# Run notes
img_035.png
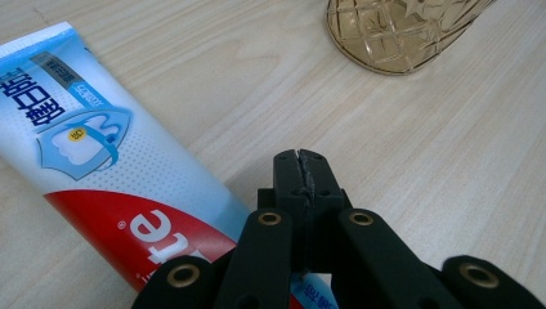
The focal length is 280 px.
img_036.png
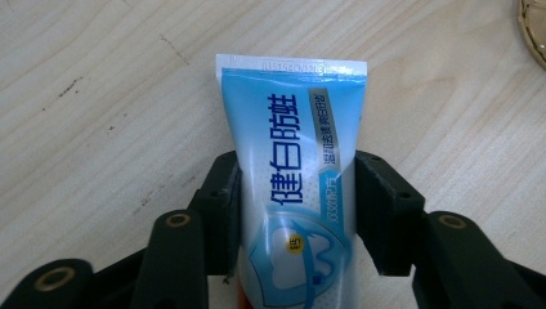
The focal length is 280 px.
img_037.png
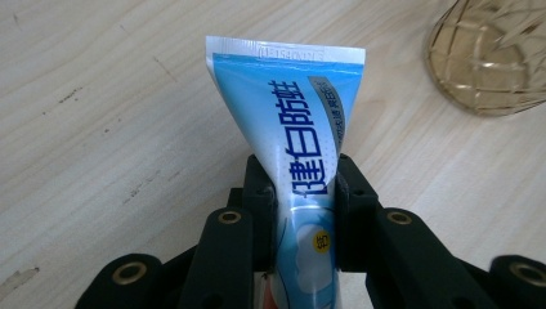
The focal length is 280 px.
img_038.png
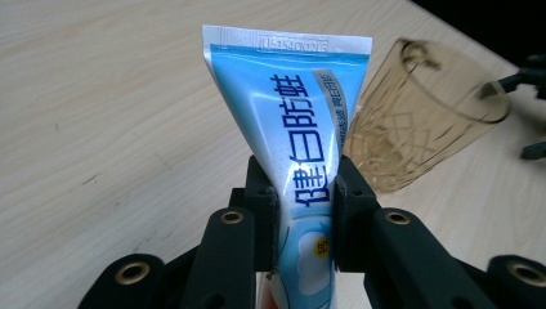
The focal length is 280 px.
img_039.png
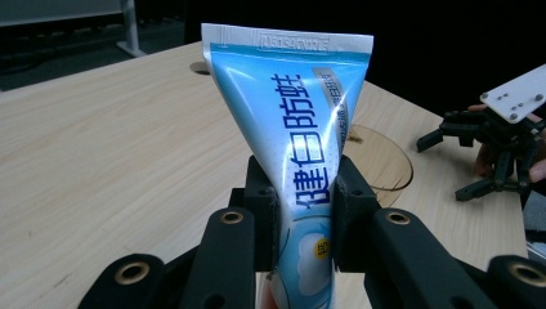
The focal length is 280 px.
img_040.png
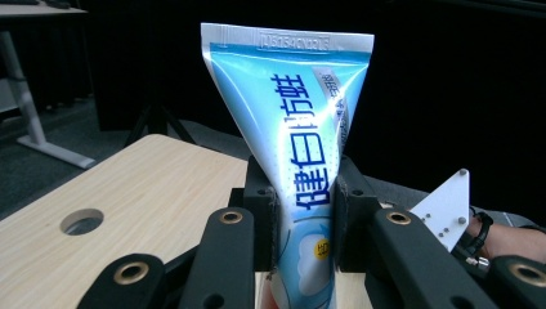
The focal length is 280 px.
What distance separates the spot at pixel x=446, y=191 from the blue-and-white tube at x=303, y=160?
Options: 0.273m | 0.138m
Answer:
0.273m
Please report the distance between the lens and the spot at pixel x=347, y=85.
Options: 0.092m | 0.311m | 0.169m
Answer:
0.092m
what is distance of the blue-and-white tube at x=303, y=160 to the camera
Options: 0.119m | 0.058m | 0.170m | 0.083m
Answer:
0.083m
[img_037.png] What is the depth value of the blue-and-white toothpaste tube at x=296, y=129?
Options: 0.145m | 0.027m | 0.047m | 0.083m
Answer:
0.083m
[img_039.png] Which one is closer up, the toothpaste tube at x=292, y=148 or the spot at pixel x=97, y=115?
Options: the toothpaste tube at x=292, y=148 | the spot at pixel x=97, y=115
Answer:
the toothpaste tube at x=292, y=148
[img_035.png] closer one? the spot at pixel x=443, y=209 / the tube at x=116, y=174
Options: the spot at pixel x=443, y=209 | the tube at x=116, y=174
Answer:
the tube at x=116, y=174
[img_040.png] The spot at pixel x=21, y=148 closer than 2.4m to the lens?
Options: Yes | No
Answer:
Yes
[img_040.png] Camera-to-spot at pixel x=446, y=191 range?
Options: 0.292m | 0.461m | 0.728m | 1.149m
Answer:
0.292m
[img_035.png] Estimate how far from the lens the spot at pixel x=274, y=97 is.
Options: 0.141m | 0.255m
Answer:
0.141m
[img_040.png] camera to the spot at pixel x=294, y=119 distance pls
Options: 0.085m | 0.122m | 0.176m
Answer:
0.085m
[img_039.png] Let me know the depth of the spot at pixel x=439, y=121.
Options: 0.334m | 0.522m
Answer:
0.522m
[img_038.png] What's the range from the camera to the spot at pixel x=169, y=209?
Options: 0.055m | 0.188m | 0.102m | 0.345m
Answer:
0.188m
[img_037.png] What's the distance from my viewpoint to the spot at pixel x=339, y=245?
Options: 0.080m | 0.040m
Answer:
0.080m
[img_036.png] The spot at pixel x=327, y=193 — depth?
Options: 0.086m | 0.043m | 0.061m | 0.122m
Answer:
0.086m
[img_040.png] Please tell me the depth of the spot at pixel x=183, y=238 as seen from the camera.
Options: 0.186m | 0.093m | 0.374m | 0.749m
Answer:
0.374m
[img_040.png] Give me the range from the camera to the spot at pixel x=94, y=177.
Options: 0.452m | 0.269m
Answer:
0.452m
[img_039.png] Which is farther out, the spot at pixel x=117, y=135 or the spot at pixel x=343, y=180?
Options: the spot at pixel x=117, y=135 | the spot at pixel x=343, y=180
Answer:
the spot at pixel x=117, y=135
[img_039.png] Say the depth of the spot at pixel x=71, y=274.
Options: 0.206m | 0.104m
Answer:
0.206m
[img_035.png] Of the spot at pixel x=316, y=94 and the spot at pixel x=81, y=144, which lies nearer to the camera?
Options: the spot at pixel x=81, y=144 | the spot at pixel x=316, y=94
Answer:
the spot at pixel x=81, y=144
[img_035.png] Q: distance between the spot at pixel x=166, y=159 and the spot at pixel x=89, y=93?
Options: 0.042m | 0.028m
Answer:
0.042m
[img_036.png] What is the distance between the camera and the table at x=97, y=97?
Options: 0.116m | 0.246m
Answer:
0.116m
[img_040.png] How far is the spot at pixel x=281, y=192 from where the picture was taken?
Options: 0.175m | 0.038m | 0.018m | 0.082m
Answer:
0.082m
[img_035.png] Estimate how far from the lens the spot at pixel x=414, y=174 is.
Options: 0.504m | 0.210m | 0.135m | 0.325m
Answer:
0.135m
